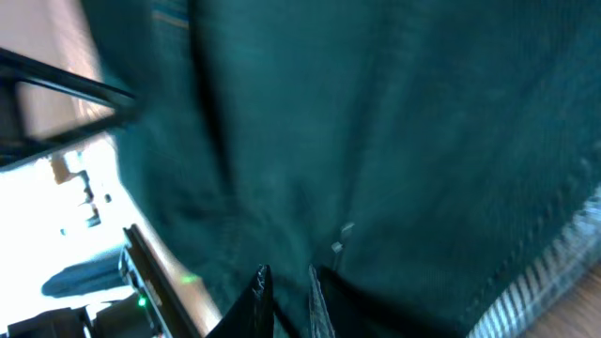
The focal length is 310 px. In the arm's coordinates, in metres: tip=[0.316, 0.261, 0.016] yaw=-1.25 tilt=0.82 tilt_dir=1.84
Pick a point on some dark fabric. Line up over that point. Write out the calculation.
Dark fabric: pixel (392, 116)
Spot straight below the gripper: (352, 243)
Gap right in the image: about 0.011 m
Gap up in the image: about 0.048 m
Image right, in the arm's axes = (cos(yaw), sin(yaw)) = (cos(-1.25), sin(-1.25)) = (0.315, -0.949)
Image up, in the arm's axes = (-sin(yaw), cos(yaw)) = (0.949, 0.315)
Move = gap right * image right + gap up * image up = 0.011 * (0.315, -0.949) + 0.048 * (0.949, 0.315) = (0.049, 0.005) m
Target = tip + move = (0.316, 0.261) + (0.049, 0.005) = (0.365, 0.266) m
Distance to move = sqrt(0.049^2 + 0.005^2) = 0.049 m
Lined up before moving (within 0.02 m)? 0.049 >= 0.02, so no
